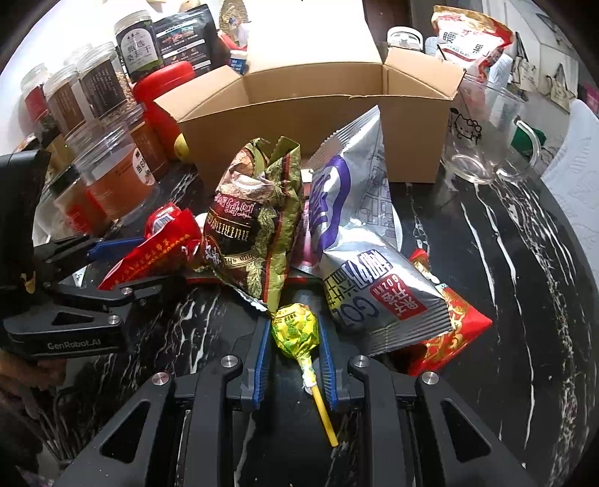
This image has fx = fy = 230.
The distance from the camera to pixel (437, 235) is 15 cm.
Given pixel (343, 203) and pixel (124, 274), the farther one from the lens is pixel (124, 274).
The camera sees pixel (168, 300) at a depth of 14 cm.
